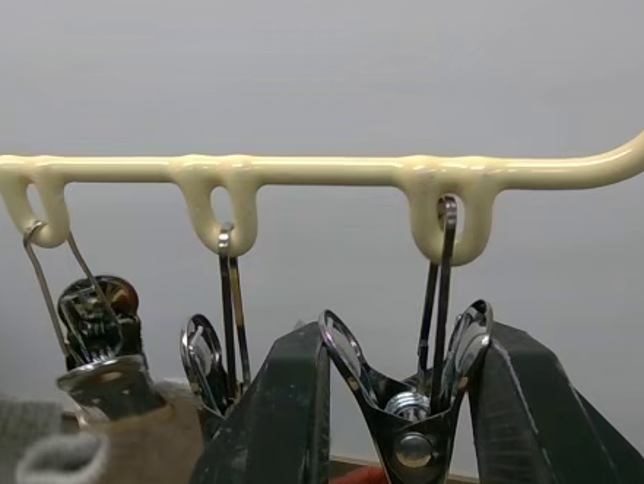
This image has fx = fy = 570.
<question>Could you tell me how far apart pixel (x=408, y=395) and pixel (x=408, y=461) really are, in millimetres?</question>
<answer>11mm.</answer>
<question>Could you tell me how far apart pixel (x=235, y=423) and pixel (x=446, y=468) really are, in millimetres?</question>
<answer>43mm.</answer>
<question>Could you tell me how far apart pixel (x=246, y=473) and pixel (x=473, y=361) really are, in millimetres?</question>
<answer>41mm.</answer>
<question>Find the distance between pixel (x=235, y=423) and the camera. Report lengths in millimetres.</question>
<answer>73mm.</answer>
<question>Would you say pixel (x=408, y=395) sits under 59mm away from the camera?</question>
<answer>No.</answer>
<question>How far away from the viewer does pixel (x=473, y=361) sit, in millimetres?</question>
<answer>89mm.</answer>
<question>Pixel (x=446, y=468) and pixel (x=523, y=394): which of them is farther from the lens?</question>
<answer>Pixel (x=446, y=468).</answer>
